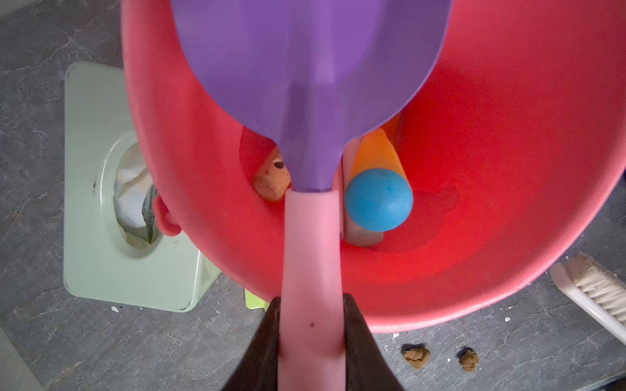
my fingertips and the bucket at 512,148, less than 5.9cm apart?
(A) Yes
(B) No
B
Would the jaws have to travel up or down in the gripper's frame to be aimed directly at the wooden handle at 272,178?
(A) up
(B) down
A
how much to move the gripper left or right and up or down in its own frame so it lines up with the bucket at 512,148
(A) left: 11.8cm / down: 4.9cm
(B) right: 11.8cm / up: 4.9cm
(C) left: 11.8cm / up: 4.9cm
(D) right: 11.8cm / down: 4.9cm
B
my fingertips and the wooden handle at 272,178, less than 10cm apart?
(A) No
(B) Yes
B
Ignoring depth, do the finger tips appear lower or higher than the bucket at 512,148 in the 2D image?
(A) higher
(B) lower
B
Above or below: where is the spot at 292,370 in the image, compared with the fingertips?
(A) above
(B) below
B
